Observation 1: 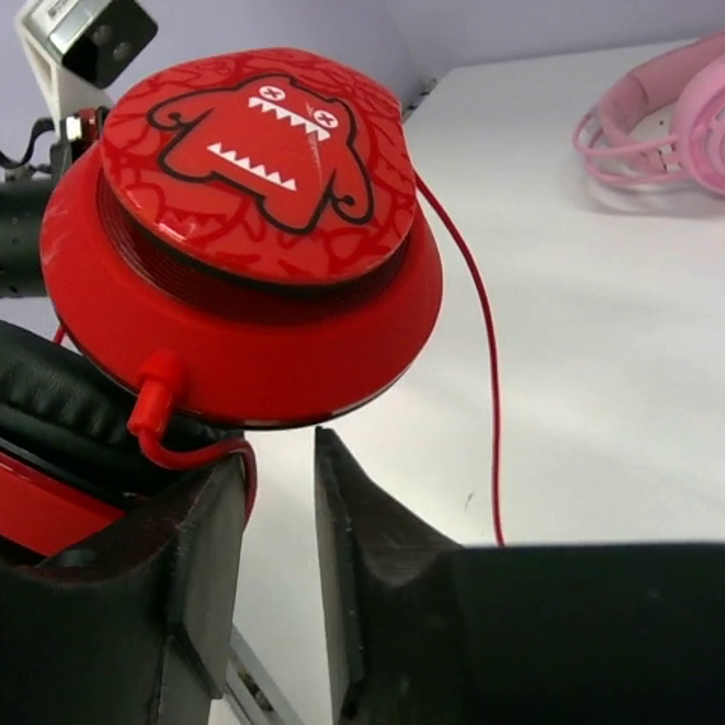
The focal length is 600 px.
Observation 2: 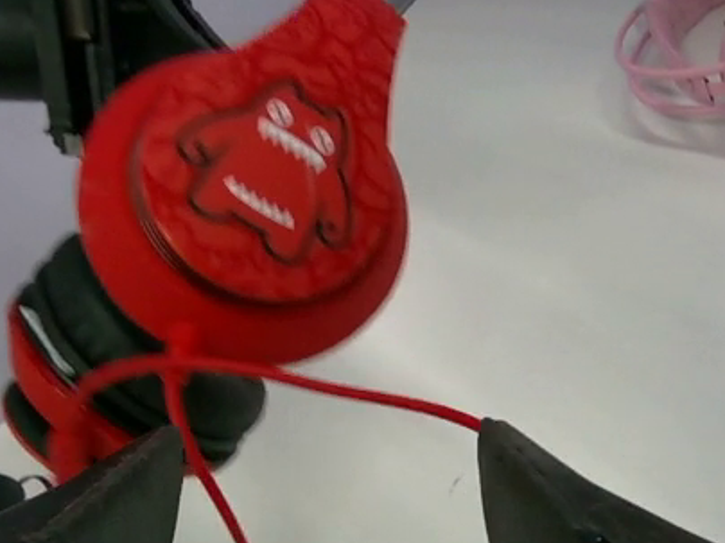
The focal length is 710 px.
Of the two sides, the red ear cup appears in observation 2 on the left.
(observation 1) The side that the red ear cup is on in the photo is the left.
